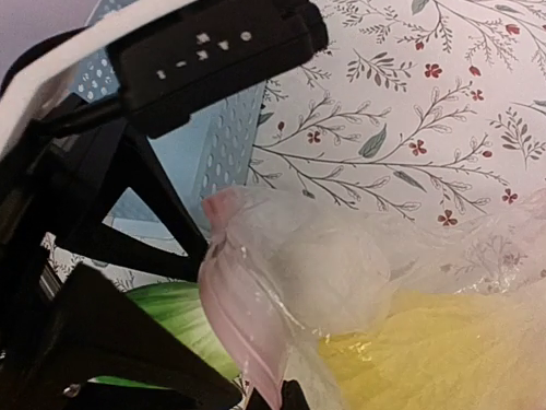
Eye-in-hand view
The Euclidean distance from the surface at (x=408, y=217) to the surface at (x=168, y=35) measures 24 centimeters.
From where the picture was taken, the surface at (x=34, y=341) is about 7 centimeters away.
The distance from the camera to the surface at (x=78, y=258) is 35 centimeters.
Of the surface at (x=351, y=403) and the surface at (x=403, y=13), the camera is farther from the surface at (x=403, y=13).
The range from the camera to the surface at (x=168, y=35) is 7 centimeters.
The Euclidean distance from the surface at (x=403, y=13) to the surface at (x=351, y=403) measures 35 centimeters.
